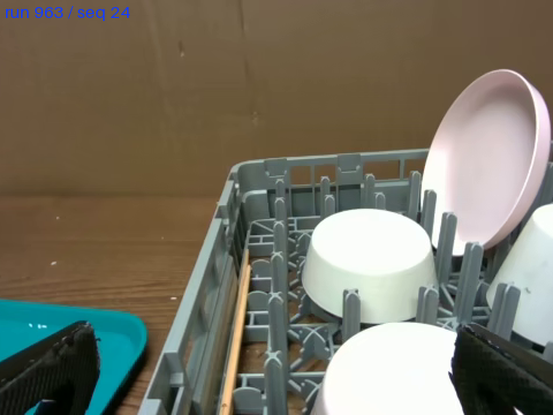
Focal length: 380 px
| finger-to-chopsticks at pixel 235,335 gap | 0.23 m |
